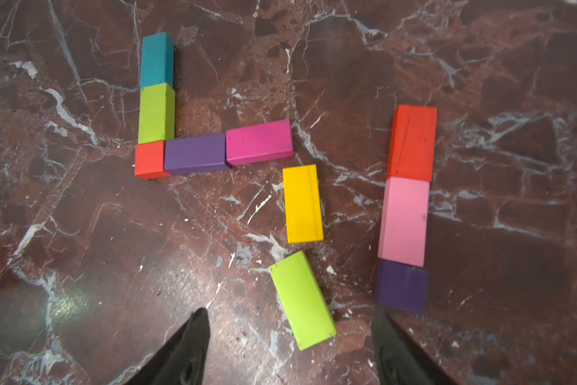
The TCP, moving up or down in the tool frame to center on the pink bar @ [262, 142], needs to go 3.9 centimetres up.
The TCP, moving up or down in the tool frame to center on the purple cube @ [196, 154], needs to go 2.8 centimetres up.
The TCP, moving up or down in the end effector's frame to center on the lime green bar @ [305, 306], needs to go 5.6 centimetres down.
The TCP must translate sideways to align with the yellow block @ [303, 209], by 1.1 centimetres right.
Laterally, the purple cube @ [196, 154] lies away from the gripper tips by 8.7 centimetres left.
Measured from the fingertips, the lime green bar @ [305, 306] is 7.5 centimetres away.
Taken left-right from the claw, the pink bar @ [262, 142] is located 2.5 centimetres left.
